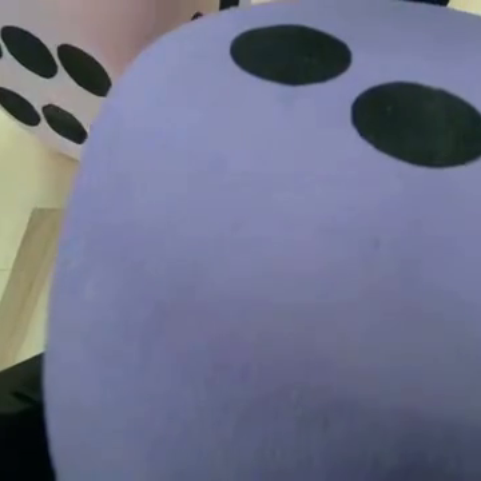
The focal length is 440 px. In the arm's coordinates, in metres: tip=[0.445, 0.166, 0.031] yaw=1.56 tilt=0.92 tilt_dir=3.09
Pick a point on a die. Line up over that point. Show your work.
Die: pixel (43, 52)
Where the gripper would land: (318, 366)
Gap right in the image ≈ -0.086 m
Gap up in the image ≈ 0.071 m
Image right, in the arm's axes = (cos(yaw), sin(yaw)) = (cos(1.56), sin(1.56)) = (0.011, 1.000)
Image up, in the arm's axes = (-sin(yaw), cos(yaw)) = (-1.000, 0.011)
Move = gap right × image right + gap up × image up = -0.086 × (0.011, 1.000) + 0.071 × (-1.000, 0.011) = (-0.072, -0.085) m
Goal = tip + move = (0.445, 0.166) + (-0.072, -0.085) = (0.373, 0.081) m
Distance to move = √((-0.072)² + (-0.085)²) = 0.111 m
Lined up before the move (within 0.02 m)? 0.111 ≥ 0.02, so no
